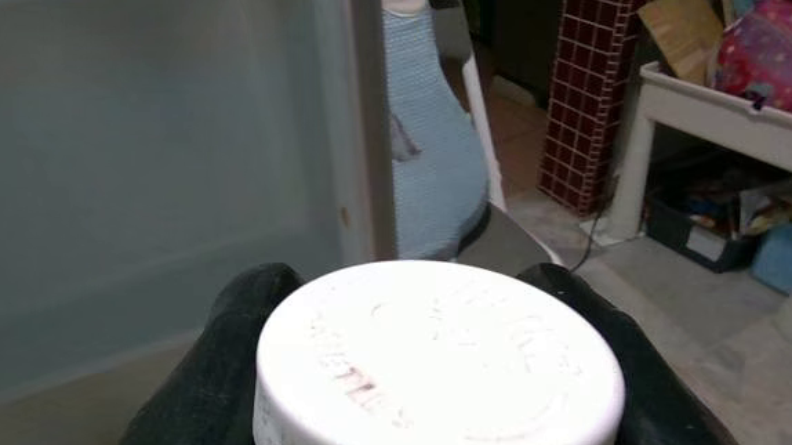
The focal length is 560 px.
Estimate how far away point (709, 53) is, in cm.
110.1
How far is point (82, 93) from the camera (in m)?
0.277
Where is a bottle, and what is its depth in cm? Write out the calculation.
Pixel: (439, 408)
Opposite edges: (253, 427), (618, 427)
Size in the image = 618 − 253 = 365 px
True size ≈ 3.8 cm
Depth = focal length × true size ÷ size in the image = 560 × 3.8 ÷ 365 = 5.8 cm
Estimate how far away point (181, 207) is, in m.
0.346
